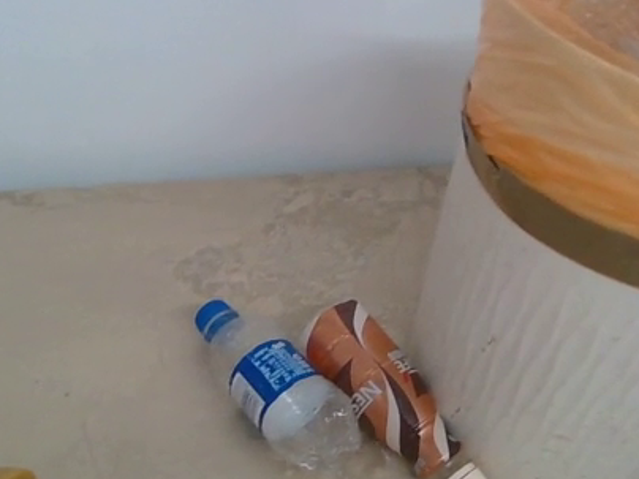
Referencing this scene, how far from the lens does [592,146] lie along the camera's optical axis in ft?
0.871

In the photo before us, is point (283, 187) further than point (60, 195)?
Yes

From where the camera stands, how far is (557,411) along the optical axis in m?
0.351

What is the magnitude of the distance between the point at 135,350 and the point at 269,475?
5.80 inches

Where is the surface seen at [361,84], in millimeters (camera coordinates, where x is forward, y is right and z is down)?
(688, 47, -171)

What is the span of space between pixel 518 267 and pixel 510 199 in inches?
1.50

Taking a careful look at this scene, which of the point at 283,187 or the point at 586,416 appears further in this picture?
the point at 283,187

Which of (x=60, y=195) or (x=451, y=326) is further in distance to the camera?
(x=60, y=195)

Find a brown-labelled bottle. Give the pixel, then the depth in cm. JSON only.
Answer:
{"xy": [380, 396], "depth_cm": 41.7}

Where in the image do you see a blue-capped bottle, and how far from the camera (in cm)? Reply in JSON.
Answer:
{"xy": [277, 388], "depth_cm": 40.1}

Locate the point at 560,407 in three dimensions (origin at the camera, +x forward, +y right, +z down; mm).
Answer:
(348, 140, 97)

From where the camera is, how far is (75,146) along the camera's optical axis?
2.087 feet

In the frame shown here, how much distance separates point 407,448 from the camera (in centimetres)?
41.0

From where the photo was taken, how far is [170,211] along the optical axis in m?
0.624

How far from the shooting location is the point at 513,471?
40.0cm

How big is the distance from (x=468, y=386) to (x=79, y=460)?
258mm

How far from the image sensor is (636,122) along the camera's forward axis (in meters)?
0.248

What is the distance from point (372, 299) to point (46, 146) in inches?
14.15

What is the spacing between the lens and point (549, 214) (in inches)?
11.66
